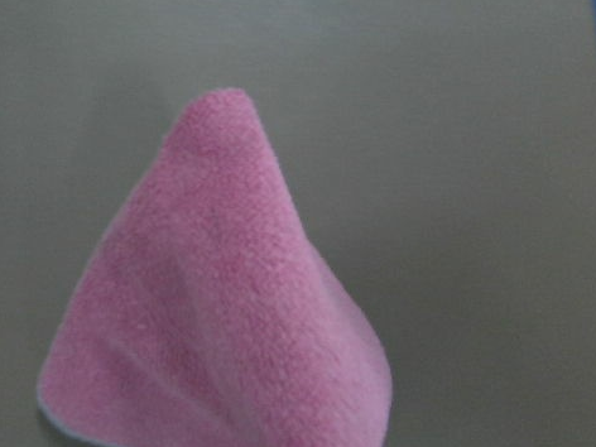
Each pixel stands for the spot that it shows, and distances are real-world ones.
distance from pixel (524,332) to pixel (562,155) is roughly 8.1 centimeters
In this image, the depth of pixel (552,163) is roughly 26.7 centimeters.
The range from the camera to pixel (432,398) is 24.7 centimeters.
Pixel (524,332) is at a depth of 25.8 centimeters.
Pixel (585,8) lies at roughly 27.7 centimeters from the camera.
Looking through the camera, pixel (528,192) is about 26.4 centimeters away.
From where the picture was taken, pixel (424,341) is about 24.8 centimeters away.
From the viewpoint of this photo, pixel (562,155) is 26.8 centimeters away.
